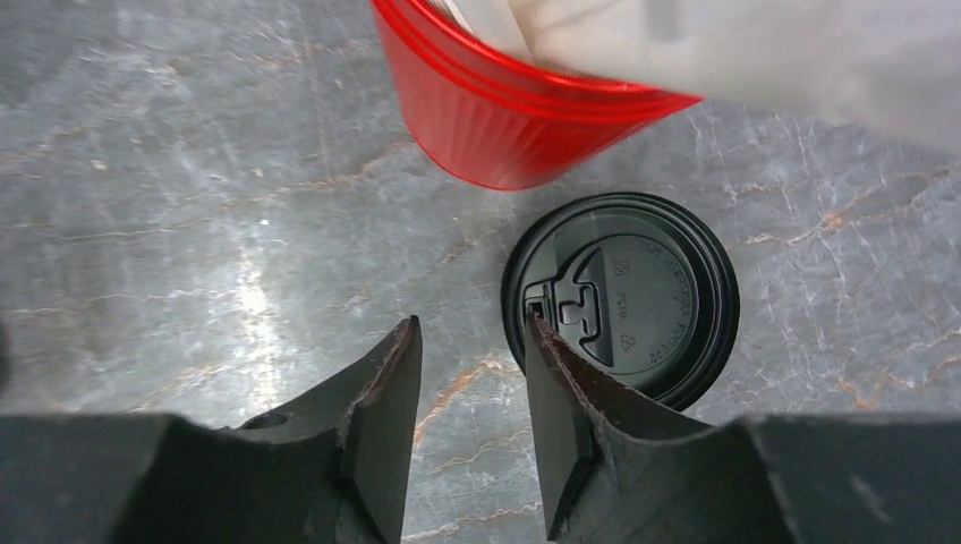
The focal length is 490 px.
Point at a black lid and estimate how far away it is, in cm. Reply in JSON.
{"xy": [619, 271], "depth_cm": 20.6}
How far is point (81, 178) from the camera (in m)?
0.228
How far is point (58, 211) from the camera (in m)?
0.228
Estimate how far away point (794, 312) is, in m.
0.259
